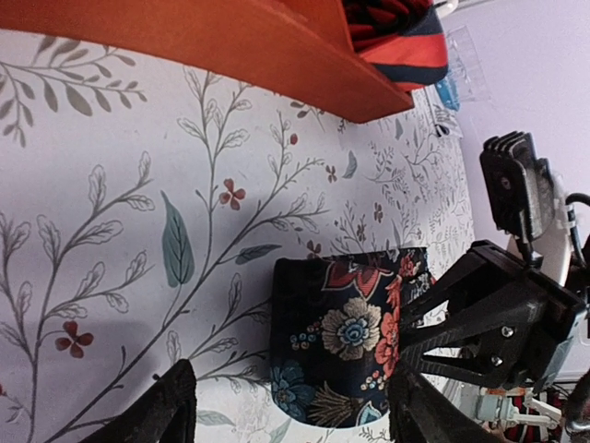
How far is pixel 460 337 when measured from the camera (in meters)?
0.138

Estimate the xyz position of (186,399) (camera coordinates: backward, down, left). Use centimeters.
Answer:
(-8.3, 5.7, 3.3)

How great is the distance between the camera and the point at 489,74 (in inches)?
24.47

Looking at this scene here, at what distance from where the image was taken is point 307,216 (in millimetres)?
175

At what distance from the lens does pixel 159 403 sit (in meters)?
0.066

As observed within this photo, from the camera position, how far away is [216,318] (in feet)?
0.400

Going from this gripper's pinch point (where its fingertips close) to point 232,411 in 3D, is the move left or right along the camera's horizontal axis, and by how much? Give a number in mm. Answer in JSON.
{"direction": "left", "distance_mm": 26}

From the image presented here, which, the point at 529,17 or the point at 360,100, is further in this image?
the point at 529,17

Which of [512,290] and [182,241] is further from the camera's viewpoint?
[512,290]

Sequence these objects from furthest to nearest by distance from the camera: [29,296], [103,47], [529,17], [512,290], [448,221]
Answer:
[529,17]
[448,221]
[512,290]
[103,47]
[29,296]

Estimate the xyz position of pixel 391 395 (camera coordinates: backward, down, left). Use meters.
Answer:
(-0.090, 0.059, -0.033)

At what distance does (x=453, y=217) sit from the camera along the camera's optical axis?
472 mm

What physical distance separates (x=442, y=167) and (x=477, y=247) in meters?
0.315

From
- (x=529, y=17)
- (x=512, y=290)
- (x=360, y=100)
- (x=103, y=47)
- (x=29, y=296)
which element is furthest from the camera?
(x=529, y=17)

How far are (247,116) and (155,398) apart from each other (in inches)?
5.00

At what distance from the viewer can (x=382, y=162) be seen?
0.265 meters

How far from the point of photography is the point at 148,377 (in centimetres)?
9.5

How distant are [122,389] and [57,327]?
0.031 m

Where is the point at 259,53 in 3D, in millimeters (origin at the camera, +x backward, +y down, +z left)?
(-124, -71, 14)

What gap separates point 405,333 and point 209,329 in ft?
0.346

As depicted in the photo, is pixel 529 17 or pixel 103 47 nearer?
pixel 103 47

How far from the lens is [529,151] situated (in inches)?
4.76

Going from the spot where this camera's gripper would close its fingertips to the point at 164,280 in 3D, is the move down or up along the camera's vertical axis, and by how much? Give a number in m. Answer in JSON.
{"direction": "up", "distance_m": 0.029}

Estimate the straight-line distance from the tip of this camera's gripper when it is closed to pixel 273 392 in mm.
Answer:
39

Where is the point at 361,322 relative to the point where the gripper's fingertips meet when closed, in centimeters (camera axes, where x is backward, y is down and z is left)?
(-1.6, -1.3, -2.5)

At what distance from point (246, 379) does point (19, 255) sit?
0.344 ft

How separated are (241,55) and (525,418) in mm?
1597
